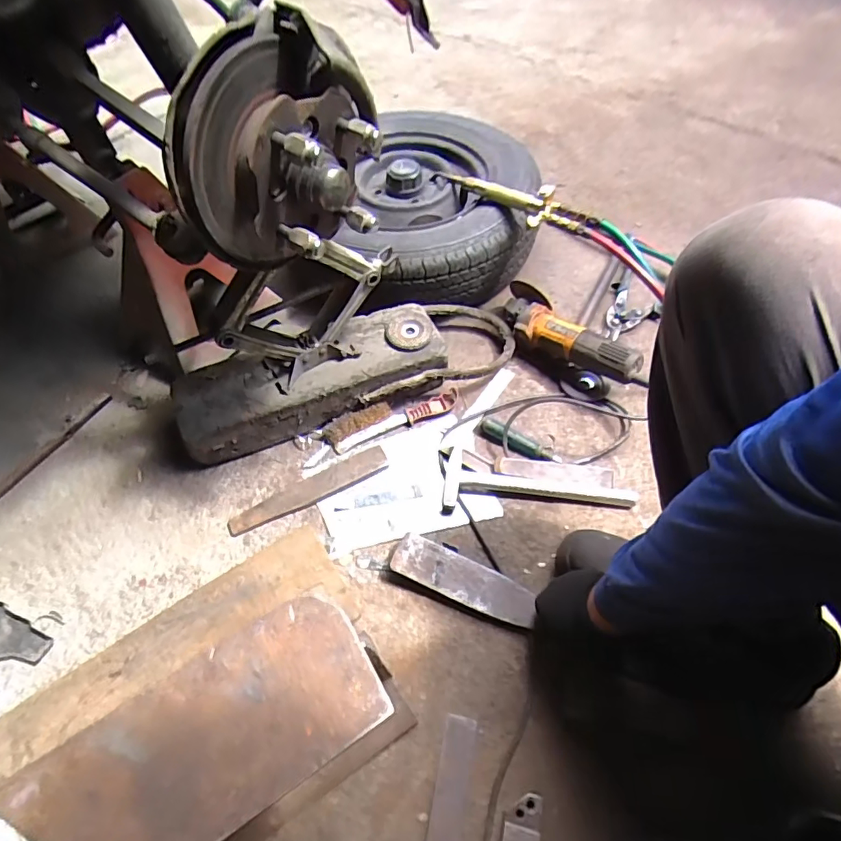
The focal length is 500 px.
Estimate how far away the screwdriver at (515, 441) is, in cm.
78.5
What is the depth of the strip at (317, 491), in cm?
75.7
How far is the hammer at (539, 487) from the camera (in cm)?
75.0
